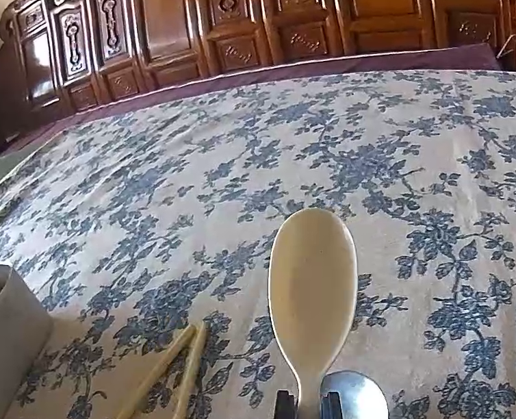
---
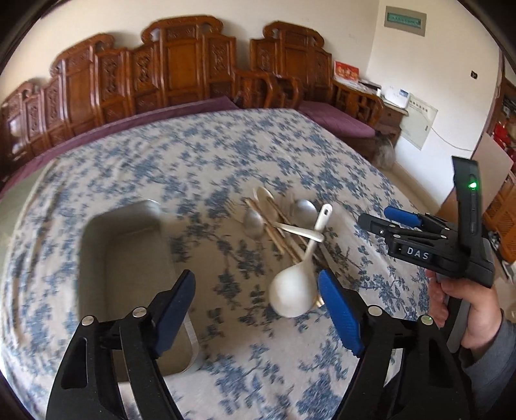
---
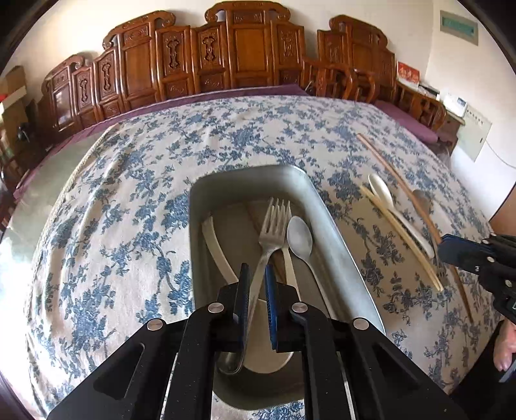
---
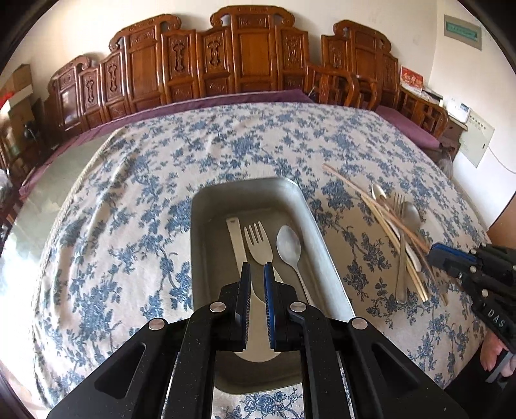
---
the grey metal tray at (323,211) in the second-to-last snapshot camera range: 18 centimetres.
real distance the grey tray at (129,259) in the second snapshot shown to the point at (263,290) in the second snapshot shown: 19 centimetres.
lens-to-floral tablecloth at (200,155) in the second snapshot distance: 41 centimetres.
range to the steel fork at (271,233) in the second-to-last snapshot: 21 centimetres.
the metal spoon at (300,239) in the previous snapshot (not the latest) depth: 20 centimetres.
